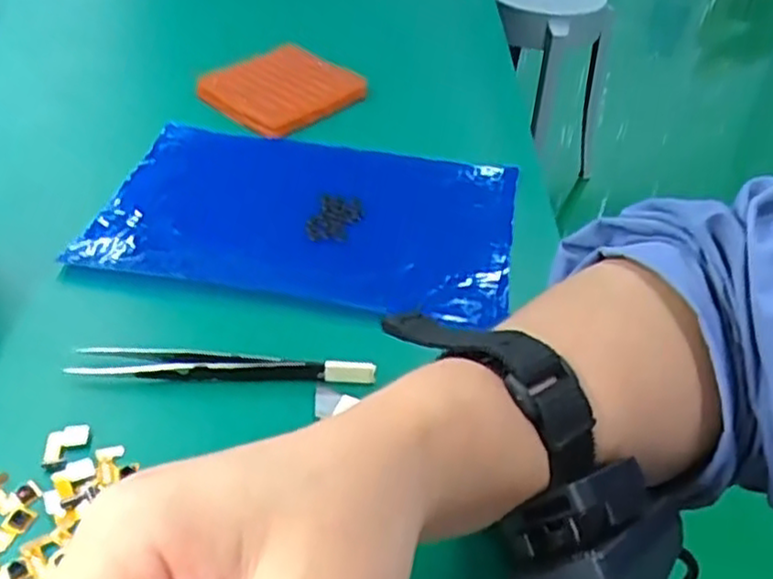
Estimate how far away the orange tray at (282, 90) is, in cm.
49.5
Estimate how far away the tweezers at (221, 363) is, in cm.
30.9
